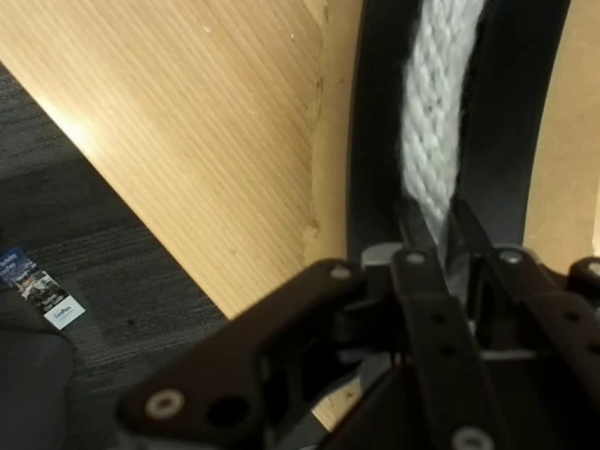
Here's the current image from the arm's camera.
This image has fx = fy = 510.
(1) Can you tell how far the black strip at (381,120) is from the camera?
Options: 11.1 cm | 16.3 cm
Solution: 16.3 cm
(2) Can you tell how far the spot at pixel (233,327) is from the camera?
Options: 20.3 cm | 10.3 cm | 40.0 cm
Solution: 10.3 cm
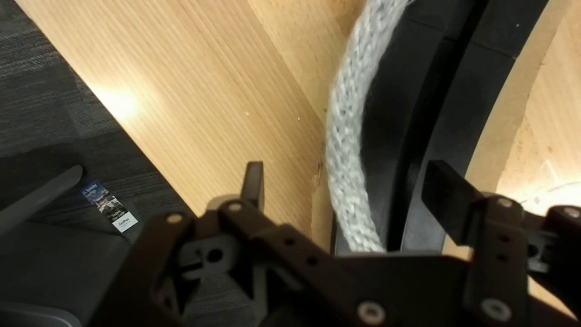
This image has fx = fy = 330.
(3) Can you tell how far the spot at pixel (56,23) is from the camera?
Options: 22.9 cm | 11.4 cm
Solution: 22.9 cm
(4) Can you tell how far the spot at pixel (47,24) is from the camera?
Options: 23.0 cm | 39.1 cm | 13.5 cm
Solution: 23.0 cm
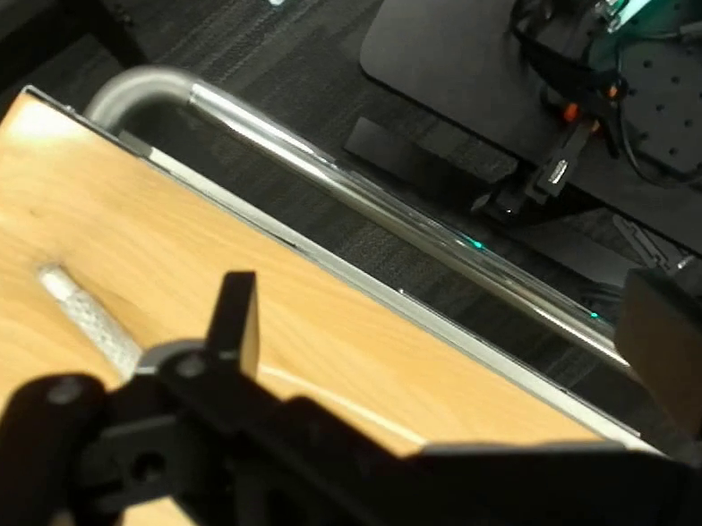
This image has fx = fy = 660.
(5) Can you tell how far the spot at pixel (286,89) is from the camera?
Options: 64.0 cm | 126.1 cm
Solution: 126.1 cm
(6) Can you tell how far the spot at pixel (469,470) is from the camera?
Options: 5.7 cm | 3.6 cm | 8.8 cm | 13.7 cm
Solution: 8.8 cm
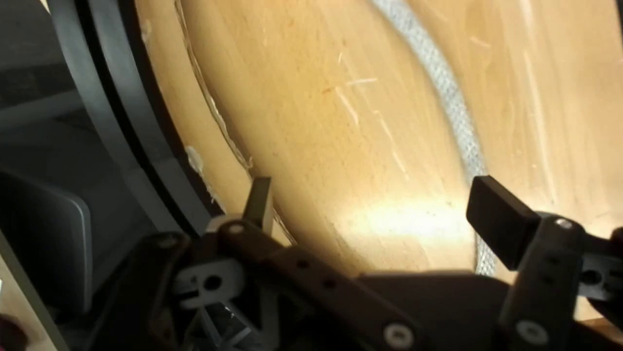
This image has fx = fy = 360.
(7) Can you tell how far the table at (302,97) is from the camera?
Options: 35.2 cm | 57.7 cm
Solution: 35.2 cm
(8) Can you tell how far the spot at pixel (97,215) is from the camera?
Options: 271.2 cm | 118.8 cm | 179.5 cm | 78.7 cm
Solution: 118.8 cm
